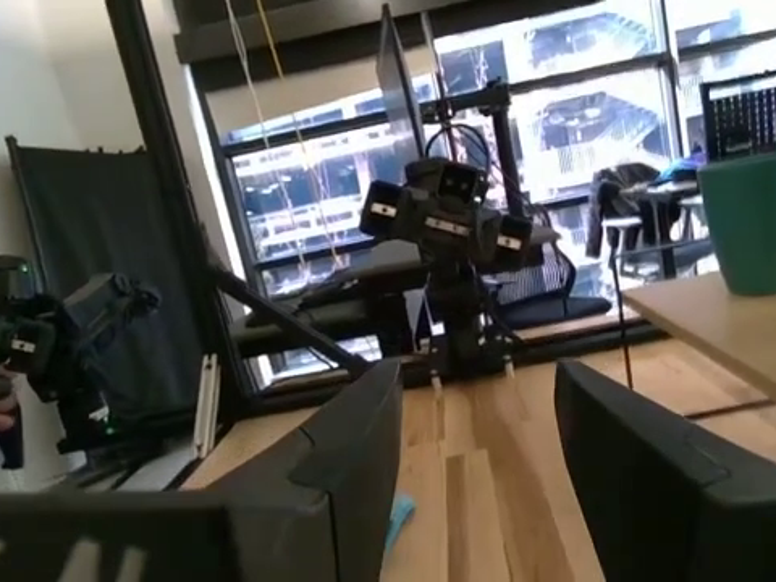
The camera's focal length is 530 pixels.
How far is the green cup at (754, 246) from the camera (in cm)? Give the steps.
Real span ~ 10.8 cm
Endpoints: (737, 159), (764, 294)
Apparent span = sqrt((764 - 737)**2 + (294 - 159)**2) = 138 px
Depth = focal length * real span / apparent span = 530 * 10.8 / 138 = 41.5 cm
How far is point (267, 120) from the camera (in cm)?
368.5
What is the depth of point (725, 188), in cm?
39.1
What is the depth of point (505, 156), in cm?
155.7
